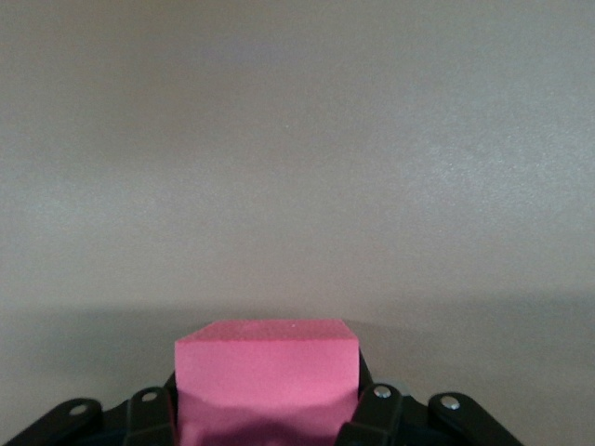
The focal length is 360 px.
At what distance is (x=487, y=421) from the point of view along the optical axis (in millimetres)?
96

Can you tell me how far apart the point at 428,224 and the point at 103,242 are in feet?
0.556

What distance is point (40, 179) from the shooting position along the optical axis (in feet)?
0.644

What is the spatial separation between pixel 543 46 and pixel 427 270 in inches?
4.92

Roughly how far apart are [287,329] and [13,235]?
6.56 inches

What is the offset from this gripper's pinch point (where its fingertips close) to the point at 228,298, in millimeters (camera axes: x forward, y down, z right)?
(21, -22, -26)

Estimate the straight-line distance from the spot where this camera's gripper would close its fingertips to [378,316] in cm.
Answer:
5.4

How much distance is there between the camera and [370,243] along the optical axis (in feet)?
0.589

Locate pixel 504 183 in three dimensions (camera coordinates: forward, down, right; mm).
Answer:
(175, -20, 100)

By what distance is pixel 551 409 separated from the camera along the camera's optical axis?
0.169 m

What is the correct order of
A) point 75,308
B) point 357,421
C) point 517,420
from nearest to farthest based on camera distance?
point 357,421 < point 517,420 < point 75,308

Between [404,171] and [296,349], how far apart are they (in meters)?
0.108

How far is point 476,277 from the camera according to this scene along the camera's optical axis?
0.175 m

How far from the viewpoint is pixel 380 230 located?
179 millimetres

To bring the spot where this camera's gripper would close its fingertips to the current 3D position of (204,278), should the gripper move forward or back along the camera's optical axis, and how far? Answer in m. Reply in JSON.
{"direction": "forward", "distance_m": 0.022}

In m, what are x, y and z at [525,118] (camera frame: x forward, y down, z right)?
(0.176, -0.052, 0.111)

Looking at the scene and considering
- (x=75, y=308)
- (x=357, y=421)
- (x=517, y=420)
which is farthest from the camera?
(x=75, y=308)

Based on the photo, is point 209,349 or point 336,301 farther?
point 336,301

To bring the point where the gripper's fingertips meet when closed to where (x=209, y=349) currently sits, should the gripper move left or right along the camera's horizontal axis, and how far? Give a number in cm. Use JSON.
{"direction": "left", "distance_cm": 1.8}

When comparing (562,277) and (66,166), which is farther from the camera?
(66,166)

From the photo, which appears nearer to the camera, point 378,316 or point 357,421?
point 357,421

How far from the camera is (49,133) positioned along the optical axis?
197 millimetres

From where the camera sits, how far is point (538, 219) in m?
0.173

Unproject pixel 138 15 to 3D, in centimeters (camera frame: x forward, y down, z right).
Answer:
(19.6, -11.5, -8.9)

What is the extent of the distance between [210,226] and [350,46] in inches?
4.63

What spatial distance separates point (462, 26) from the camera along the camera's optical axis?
180mm

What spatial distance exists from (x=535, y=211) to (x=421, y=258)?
5.9 cm
